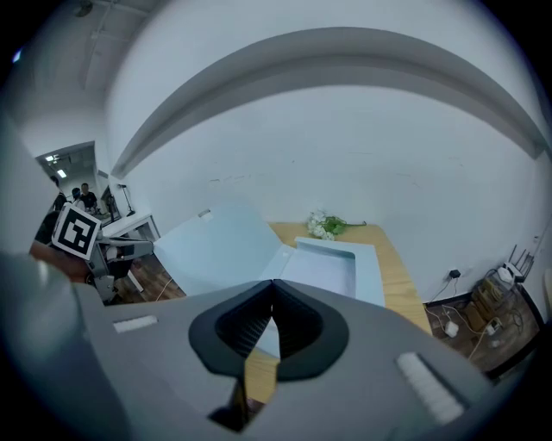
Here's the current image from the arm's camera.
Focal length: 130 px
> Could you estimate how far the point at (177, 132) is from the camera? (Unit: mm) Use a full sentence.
The depth of the point at (177, 132) is 704mm.
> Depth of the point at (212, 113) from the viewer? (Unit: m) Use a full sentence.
Looking through the camera, the point at (212, 113) is about 0.585m away.
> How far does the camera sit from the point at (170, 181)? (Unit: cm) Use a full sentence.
The distance from the camera to the point at (170, 181) is 90.4cm.
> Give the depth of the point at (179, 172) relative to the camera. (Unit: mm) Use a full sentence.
The point at (179, 172) sits 830mm from the camera.
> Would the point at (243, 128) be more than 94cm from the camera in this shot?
No
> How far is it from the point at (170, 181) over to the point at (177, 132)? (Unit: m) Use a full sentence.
The point at (170, 181) and the point at (177, 132) are 0.407m apart.
